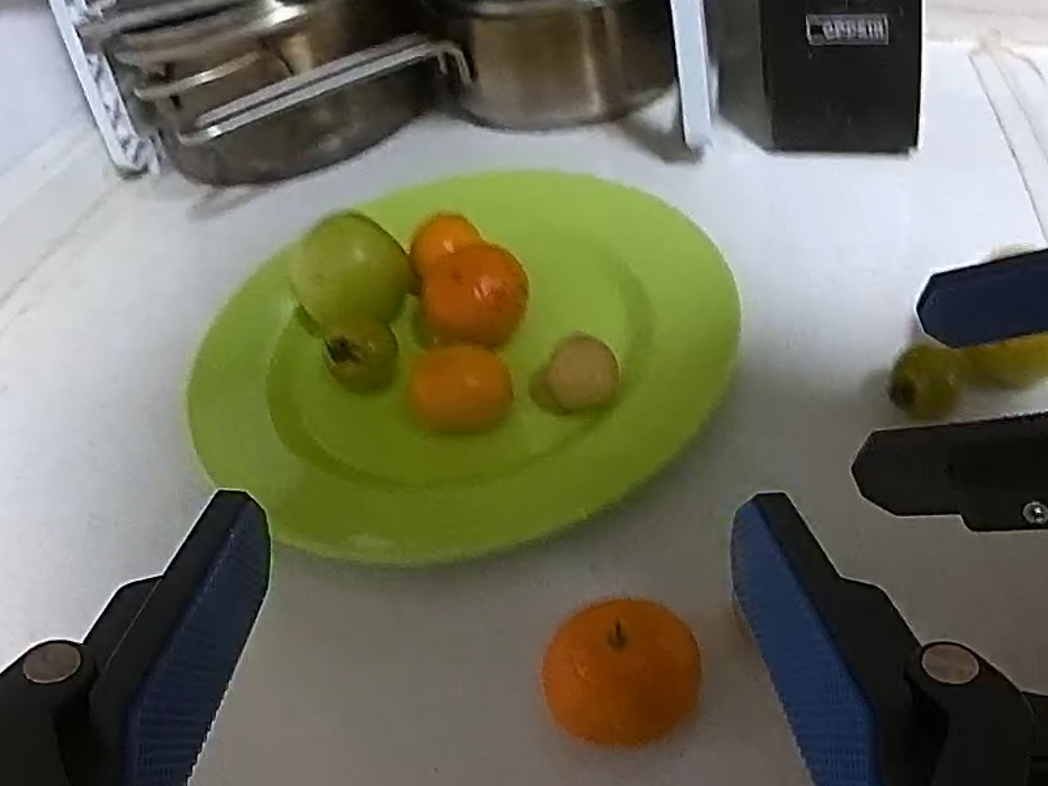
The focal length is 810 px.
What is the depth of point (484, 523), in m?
0.242
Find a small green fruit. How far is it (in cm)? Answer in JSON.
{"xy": [925, 379], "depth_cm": 24.3}
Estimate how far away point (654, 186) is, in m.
0.406
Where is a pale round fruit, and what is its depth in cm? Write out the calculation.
Location: (578, 373)
Edges: (561, 414), (602, 341)
Size in the image = sqrt((602 - 561)^2 + (414 - 341)^2) = 84 px
Real size ≈ 2.9 cm
Distance from the camera = focal length * real size / size in the image = 810 * 2.9 / 84 = 28.0 cm
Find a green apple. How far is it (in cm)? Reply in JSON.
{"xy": [349, 266], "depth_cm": 32.3}
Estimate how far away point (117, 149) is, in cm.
51.8
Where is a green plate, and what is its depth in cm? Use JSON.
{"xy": [641, 455], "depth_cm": 25.0}
